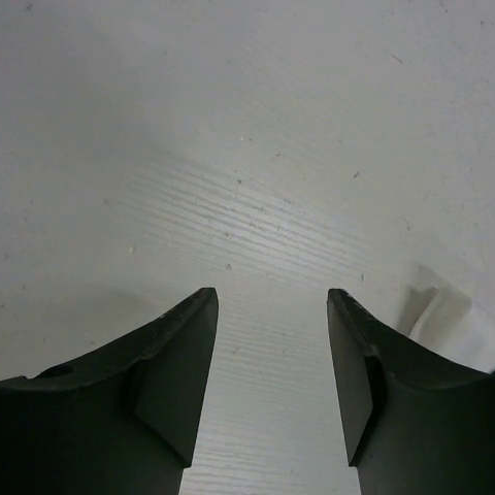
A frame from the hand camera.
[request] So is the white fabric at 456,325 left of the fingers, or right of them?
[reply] right
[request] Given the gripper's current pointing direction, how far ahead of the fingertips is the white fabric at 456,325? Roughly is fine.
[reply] 5 cm
